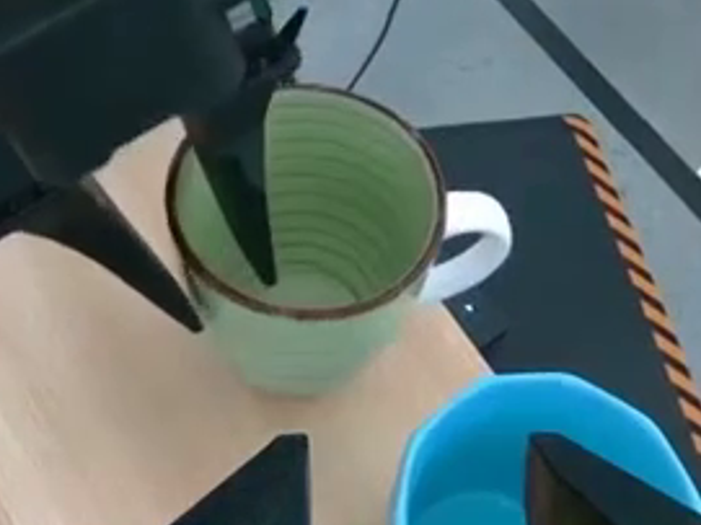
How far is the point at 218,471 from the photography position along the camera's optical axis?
0.323 m

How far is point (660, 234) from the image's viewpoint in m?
1.621

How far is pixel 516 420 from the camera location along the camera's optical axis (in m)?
0.255

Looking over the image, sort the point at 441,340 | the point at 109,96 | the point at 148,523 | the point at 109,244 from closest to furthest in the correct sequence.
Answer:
the point at 109,96 < the point at 109,244 < the point at 148,523 < the point at 441,340

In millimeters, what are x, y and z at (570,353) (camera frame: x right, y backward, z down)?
(383, -1453, 159)

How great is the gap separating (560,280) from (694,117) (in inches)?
21.47

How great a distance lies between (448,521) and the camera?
11.73 inches

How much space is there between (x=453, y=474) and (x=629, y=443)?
0.203 ft

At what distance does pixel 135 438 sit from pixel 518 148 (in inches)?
56.84

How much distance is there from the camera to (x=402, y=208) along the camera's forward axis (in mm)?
294

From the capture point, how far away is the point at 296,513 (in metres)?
0.087

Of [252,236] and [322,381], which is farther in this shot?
[322,381]

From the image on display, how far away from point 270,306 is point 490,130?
4.891 ft

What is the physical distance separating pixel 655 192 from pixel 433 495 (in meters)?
1.513

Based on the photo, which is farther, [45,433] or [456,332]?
[456,332]

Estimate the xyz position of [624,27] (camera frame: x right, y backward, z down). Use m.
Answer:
(0.611, -1.904, -0.520)

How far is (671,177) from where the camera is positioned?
1.697m

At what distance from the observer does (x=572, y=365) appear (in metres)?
1.439

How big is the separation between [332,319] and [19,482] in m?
0.147

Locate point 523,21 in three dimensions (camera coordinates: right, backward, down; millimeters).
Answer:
(382, -1885, -525)

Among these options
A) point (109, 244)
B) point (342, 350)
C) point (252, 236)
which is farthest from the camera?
point (342, 350)

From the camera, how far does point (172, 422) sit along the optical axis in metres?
0.331
